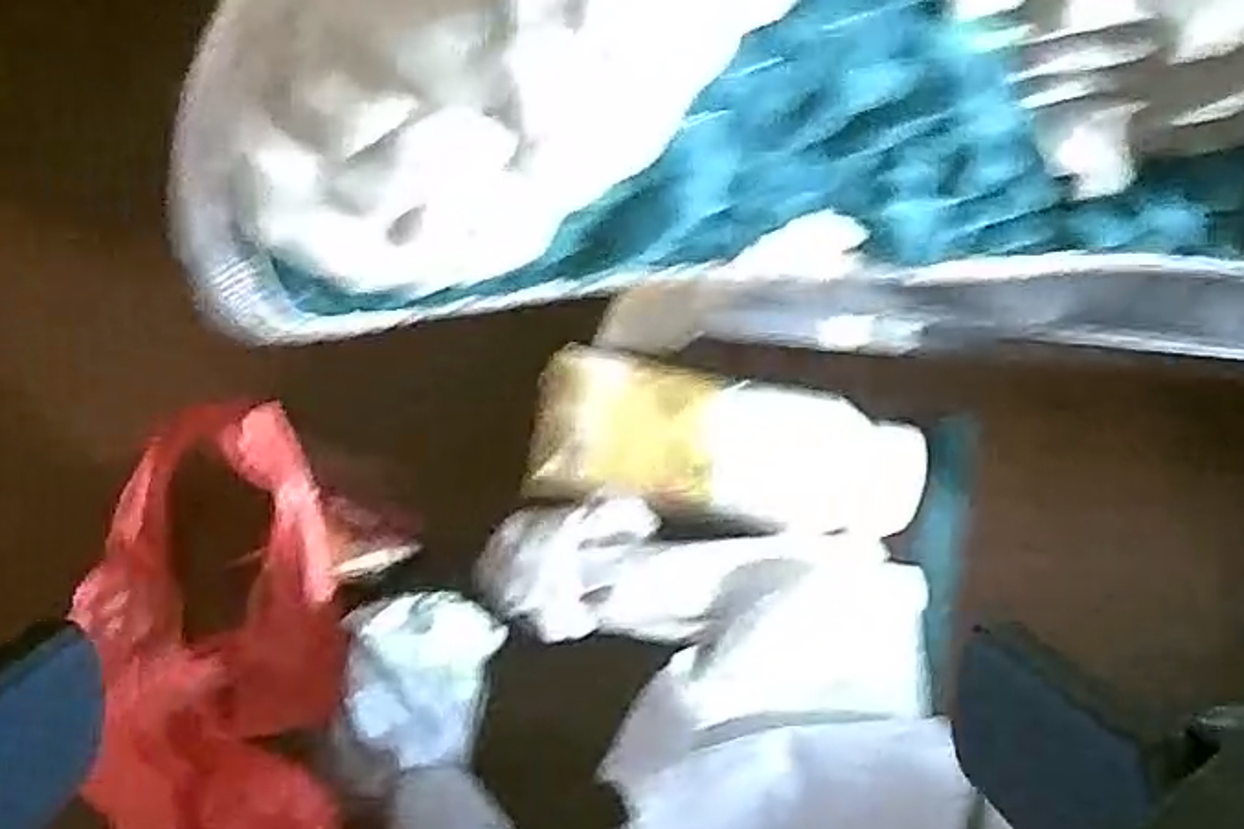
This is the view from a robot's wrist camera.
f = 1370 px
The true width of the small white bottle near 763,454 is 4.5 cm.
Based on the photo, the length of the small white bottle near 763,454 is estimated at 14.0 cm.
A string stretched from the small white bottle near 763,454 to the orange bag near 223,828 would measure 21.8 cm.
